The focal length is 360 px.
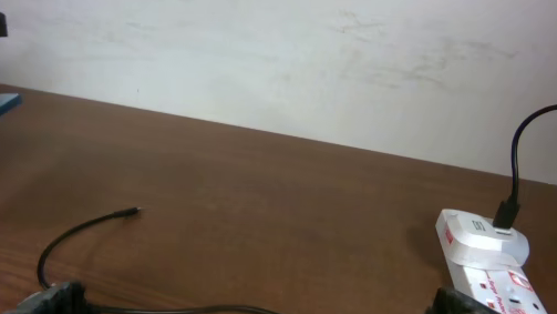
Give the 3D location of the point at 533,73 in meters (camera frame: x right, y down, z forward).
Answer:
(0.370, -0.121, 0.541)

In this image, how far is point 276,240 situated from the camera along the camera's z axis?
0.380m

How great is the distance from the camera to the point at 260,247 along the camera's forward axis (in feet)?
1.201

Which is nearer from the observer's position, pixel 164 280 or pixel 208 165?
pixel 164 280

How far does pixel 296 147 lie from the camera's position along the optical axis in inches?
23.56

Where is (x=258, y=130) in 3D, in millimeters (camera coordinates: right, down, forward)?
(-36, -47, 641)

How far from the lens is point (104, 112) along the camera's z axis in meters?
0.623

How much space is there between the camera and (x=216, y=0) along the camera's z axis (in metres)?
0.562

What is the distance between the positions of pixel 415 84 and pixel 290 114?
20.2 centimetres

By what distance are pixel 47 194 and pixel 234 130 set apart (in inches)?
12.24

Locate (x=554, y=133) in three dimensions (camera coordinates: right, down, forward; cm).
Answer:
(42.5, -3.5, 57.2)

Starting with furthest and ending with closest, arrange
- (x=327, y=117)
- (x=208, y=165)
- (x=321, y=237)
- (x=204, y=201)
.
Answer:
(x=327, y=117)
(x=208, y=165)
(x=204, y=201)
(x=321, y=237)

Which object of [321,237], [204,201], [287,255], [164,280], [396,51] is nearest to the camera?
[164,280]

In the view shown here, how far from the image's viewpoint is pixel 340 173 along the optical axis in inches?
21.03

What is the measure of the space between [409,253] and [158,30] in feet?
1.656

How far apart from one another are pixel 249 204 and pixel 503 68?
16.72 inches

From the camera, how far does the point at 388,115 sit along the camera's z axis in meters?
0.597

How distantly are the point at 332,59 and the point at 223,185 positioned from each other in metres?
0.269

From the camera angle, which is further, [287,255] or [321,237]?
[321,237]

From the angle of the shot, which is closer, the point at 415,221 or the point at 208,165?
the point at 415,221

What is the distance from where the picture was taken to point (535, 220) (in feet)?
1.621

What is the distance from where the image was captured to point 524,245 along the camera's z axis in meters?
0.339

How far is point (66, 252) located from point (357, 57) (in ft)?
1.538
